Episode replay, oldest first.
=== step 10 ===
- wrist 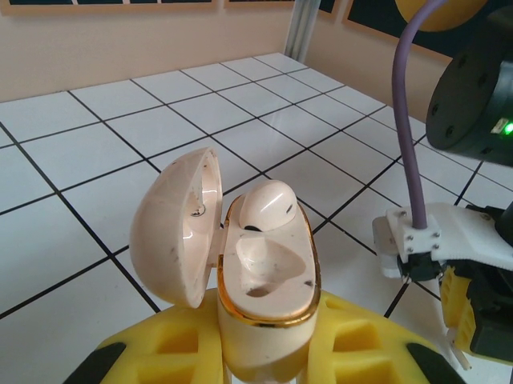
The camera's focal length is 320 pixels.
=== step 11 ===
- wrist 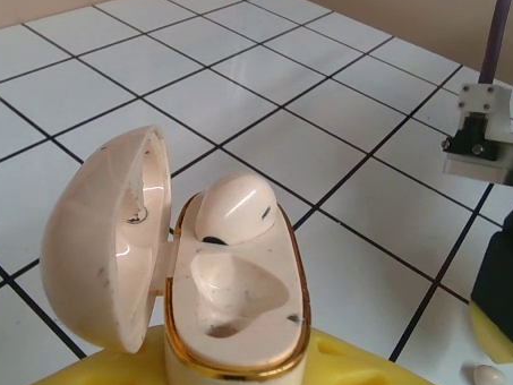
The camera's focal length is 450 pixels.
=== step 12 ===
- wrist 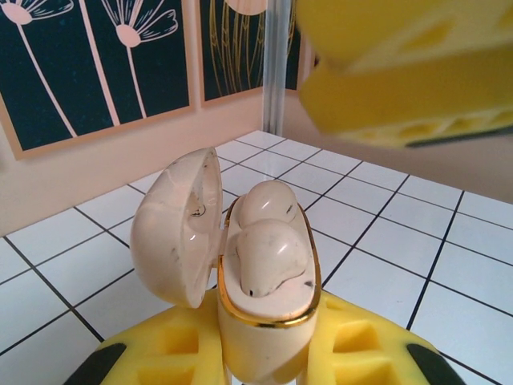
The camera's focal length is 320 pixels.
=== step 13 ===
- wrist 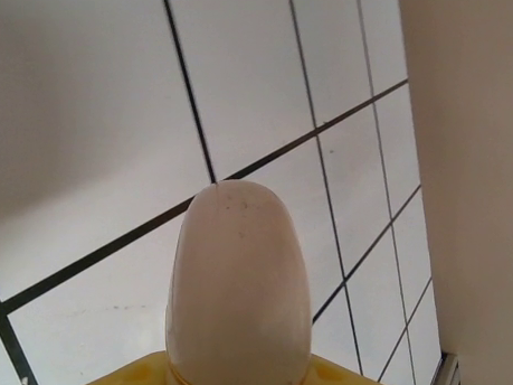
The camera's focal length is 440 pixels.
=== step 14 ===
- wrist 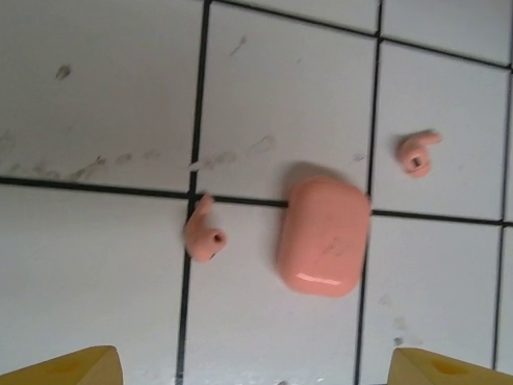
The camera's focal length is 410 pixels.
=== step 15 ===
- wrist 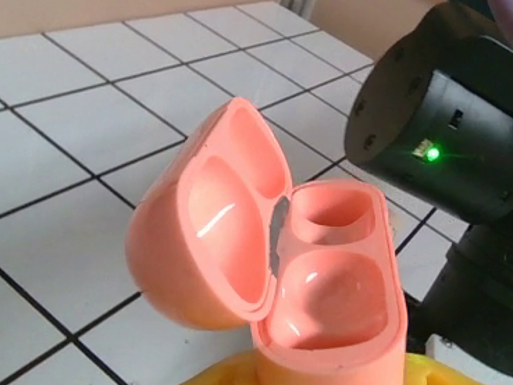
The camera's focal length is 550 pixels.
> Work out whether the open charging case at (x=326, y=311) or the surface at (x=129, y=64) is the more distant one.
the surface at (x=129, y=64)
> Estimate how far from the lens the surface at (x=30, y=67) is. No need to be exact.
51 centimetres
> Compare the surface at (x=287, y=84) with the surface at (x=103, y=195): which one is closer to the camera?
the surface at (x=103, y=195)
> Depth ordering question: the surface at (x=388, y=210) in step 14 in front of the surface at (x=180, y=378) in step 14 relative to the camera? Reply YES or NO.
NO
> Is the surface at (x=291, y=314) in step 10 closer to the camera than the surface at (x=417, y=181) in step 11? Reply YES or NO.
YES
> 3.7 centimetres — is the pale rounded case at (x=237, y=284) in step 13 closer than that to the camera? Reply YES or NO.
NO
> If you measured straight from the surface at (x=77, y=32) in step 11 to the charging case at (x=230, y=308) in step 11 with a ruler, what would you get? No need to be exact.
51 centimetres
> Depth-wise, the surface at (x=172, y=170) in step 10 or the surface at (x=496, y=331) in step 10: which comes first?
the surface at (x=172, y=170) in step 10
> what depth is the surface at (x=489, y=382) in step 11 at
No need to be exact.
27 centimetres
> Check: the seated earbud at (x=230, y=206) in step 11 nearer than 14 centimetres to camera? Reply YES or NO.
YES
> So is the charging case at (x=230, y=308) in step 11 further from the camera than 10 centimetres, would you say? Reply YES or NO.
NO
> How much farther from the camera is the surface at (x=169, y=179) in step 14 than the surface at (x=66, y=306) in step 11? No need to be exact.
13 centimetres
